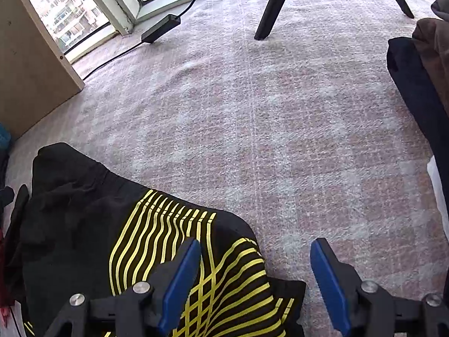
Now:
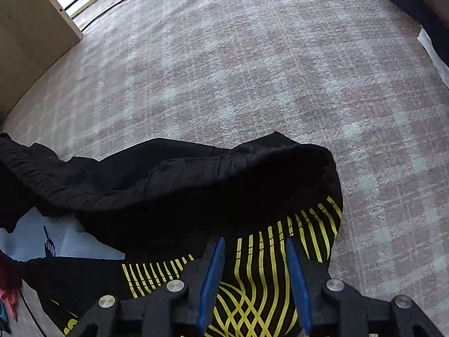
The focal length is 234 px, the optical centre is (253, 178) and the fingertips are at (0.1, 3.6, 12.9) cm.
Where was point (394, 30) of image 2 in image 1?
[400, 149]
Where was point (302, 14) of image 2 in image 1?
[286, 122]
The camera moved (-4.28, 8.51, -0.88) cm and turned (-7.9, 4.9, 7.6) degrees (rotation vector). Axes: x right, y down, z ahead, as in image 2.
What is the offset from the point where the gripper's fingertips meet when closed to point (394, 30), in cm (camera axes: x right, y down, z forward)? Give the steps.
In image 1: (400, 149)
Lens distortion: too large to triangulate
Depth by eye ≈ 15.6 cm
Right of the camera ≈ 13.2 cm
Down from the camera ≈ -13.9 cm
Offset = (right, down, depth) - fingertips = (13.2, -13.9, 15.6) - (0.1, 3.6, 12.9) = (13.1, -17.5, 2.7) cm
Is that point where the fingertips would close? no
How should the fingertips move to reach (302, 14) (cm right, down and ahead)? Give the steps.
In image 1: (286, 122)
Lens distortion: too large to triangulate
Depth by eye ≈ 17.5 cm
Right of the camera ≈ 4.6 cm
Down from the camera ≈ -15.3 cm
Offset = (right, down, depth) - fingertips = (4.6, -15.3, 17.5) - (0.1, 3.6, 12.9) = (4.5, -18.9, 4.6) cm
Is that point where the fingertips would close? no
